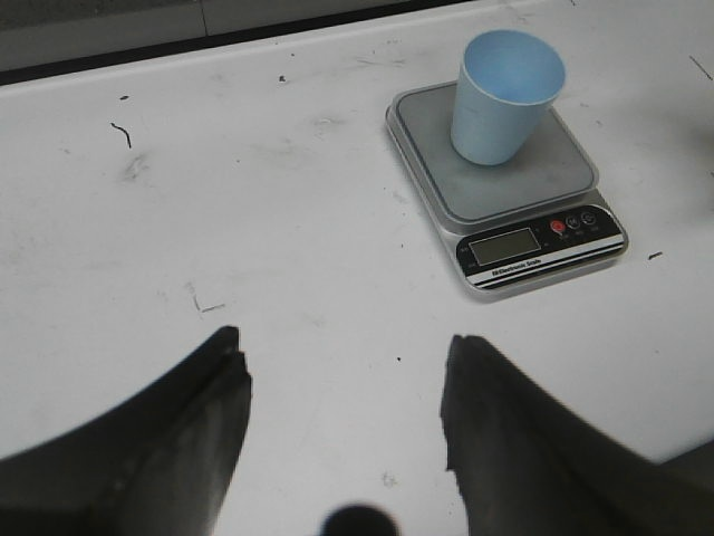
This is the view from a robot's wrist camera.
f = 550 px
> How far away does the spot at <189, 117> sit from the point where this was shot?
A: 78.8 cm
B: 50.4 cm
B: 50.4 cm
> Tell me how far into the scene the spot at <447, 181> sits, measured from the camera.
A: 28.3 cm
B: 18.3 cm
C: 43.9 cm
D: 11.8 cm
C: 43.9 cm
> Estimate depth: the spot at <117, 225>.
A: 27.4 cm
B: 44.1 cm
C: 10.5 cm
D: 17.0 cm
B: 44.1 cm
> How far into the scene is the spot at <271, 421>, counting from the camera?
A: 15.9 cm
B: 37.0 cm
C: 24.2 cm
B: 37.0 cm
